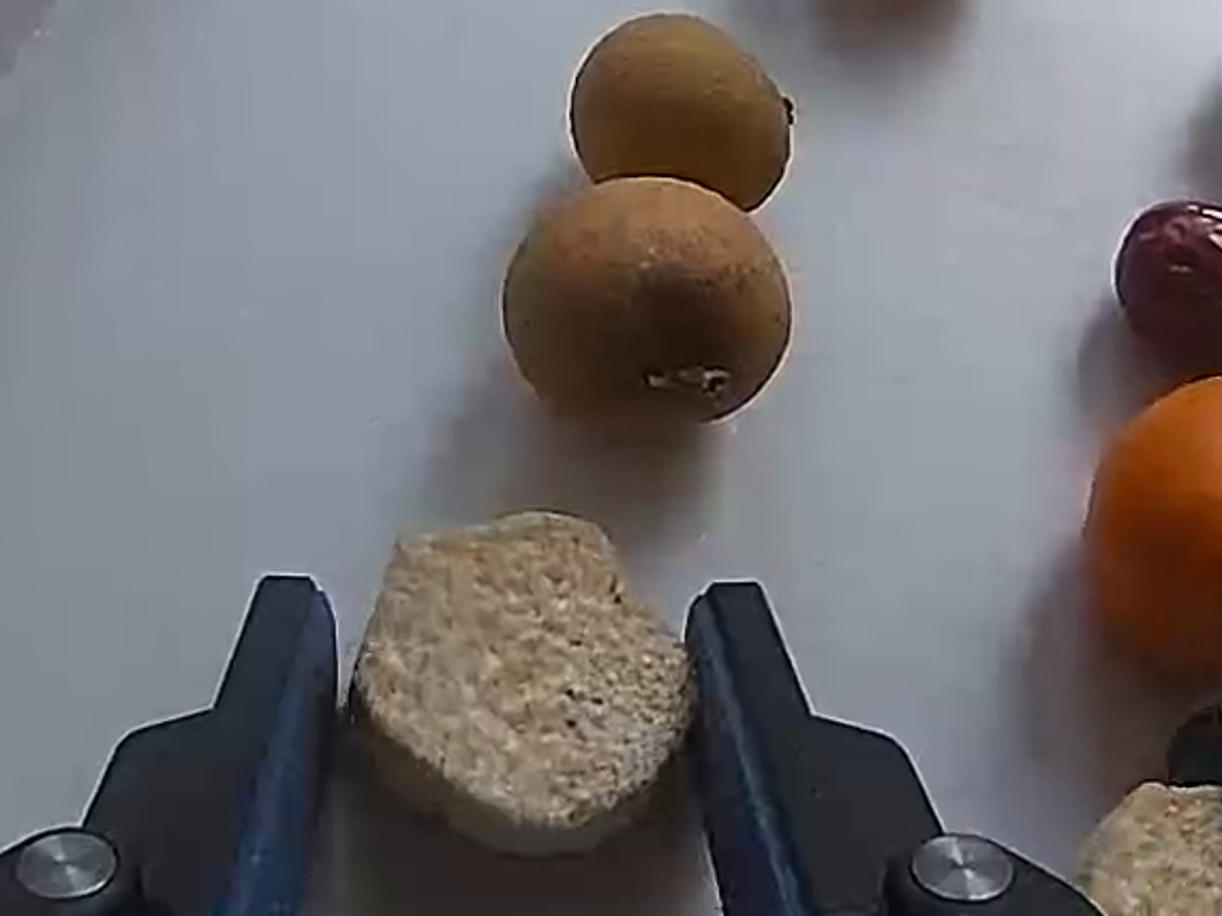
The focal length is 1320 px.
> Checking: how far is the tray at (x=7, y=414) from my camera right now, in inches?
Approximately 5.6 in.
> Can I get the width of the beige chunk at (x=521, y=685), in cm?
Approximately 2.9 cm.
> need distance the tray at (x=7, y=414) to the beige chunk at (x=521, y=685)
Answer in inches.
Approximately 2.7 in.
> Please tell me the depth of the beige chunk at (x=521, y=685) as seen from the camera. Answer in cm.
Approximately 11.0 cm.
